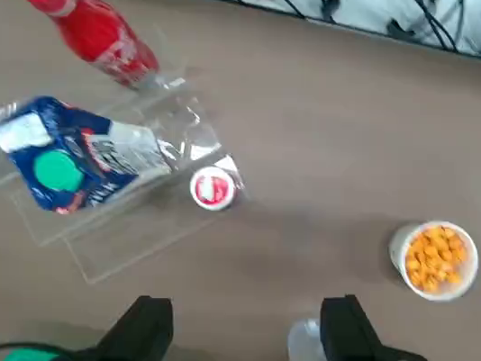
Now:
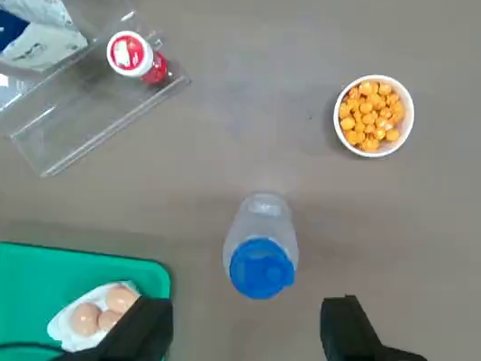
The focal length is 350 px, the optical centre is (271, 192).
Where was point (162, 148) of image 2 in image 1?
[218, 264]
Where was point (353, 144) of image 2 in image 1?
[415, 285]
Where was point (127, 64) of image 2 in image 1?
[210, 199]
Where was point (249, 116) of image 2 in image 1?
[309, 241]
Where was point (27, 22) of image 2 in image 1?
[136, 175]
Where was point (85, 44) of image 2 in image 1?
[168, 173]
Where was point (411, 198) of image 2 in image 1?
[461, 333]
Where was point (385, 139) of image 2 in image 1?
[449, 282]
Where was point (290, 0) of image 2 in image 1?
[359, 136]
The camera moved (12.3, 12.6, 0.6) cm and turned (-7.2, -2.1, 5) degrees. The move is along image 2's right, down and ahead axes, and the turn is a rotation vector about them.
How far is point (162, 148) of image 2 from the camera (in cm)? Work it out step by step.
Same point in image 1: (218, 264)
Lens distortion: small
Corrected for the turn = (218, 264) rotated by (7.2, 2.1, -5) degrees = (236, 223)
Disparity in y = 223 - 148 = 75 px
Pixels from centre = 223 - 192 = 31 px
Depth = (focal length × move down - pixels from centre × move ahead) / disparity = (350 × 12.6 - 31 × 0.6) / 75 = (4410 - 18.6) / 75 = 4391.4 / 75 = 58.6 cm
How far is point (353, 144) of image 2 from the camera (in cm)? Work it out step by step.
Same point in image 1: (415, 285)
Lens distortion: small
Corrected for the turn = (415, 285) rotated by (7.2, 2.1, -5) degrees = (432, 227)
Disparity in y = 227 - 144 = 83 px
Pixels from centre = 227 - 192 = 35 px
Depth = (focal length × move down - pixels from centre × move ahead) / disparity = (350 × 12.6 - 35 × 0.6) / 83 = (4410 - 21) / 83 = 4389 / 83 = 52.9 cm
